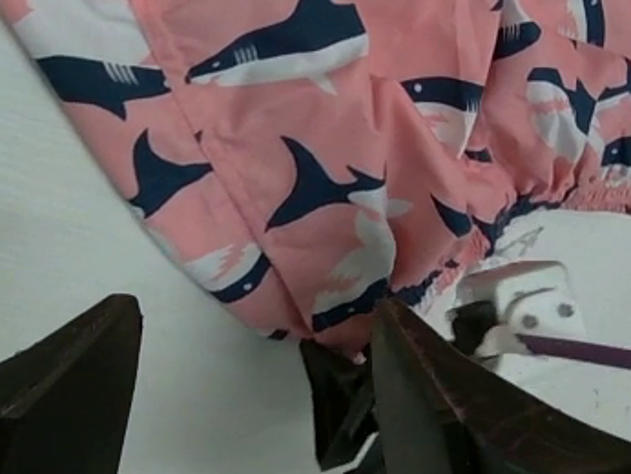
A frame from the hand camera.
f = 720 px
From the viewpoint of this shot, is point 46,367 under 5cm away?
No.

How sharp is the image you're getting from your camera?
Somewhat soft and blurry.

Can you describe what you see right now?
Pink shark-print fabric with gathered edges lies on a pale surface, with dark gripper fingers at the bottom and a white device with a purple strip at the right.

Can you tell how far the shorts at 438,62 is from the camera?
38.1cm.

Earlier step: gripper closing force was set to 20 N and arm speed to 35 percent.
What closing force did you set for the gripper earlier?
I set the gripper closing force to 20 N.

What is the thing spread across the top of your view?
It is a piece of pink cloth, probably a garment, printed with navy and white sharks.

